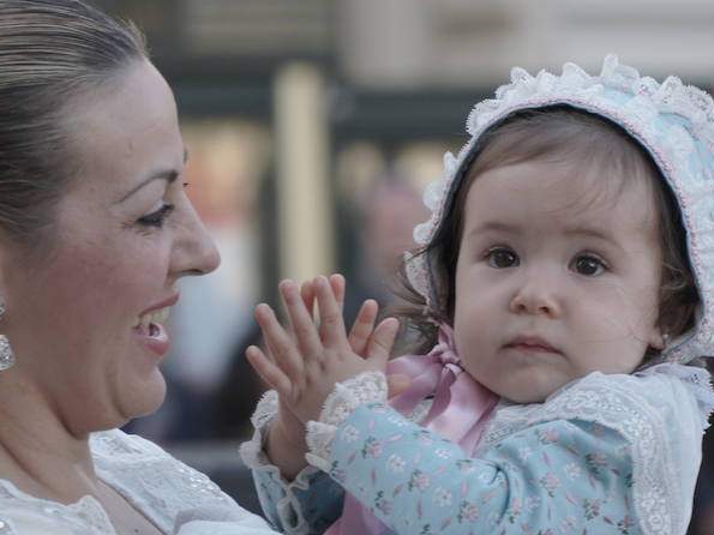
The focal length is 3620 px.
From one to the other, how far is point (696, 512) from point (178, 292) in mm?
4530

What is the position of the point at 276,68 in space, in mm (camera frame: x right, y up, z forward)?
(-360, 890, 16238)

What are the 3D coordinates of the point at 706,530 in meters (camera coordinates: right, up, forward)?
(1.11, -0.84, 11.52)

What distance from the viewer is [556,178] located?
463 centimetres

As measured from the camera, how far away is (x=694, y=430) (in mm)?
4601

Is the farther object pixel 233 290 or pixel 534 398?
pixel 233 290

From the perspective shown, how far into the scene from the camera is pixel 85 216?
4.22 m

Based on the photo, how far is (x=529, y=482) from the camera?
14.3 ft

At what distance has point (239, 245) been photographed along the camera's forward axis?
49.8 ft

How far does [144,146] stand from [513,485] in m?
0.59

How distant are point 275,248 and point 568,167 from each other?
10.6m

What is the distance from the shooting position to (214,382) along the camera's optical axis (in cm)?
1375

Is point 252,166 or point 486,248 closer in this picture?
point 486,248

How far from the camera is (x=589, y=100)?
15.8ft

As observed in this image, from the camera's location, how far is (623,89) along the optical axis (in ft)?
16.4

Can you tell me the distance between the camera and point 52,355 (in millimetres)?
4289

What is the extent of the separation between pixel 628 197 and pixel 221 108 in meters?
9.94

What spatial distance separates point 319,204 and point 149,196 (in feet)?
35.4

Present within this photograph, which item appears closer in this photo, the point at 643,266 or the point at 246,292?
the point at 643,266

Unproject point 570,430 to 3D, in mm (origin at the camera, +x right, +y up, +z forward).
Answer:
(258, -196, 4365)

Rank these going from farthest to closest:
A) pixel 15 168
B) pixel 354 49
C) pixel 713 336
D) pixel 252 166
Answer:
pixel 354 49 → pixel 252 166 → pixel 713 336 → pixel 15 168

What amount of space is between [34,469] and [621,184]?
2.97ft

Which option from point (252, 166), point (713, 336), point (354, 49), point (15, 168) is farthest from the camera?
point (354, 49)
